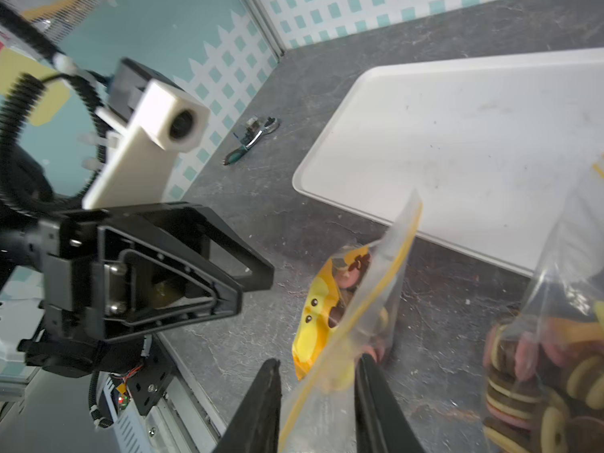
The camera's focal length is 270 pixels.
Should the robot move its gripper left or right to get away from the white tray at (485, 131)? left
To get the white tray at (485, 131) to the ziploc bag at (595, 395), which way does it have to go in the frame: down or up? down
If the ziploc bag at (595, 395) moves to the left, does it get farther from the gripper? no
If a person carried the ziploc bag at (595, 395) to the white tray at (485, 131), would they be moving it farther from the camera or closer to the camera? farther
